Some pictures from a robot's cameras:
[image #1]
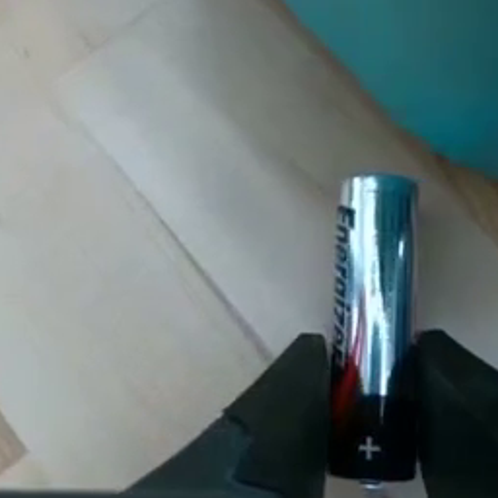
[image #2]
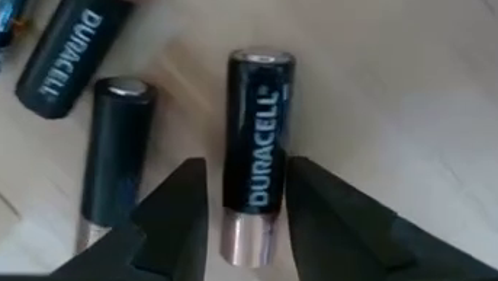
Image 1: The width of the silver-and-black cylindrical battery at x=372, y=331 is 11 millimeters.
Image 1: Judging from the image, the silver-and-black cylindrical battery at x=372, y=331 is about 44 millimeters long.
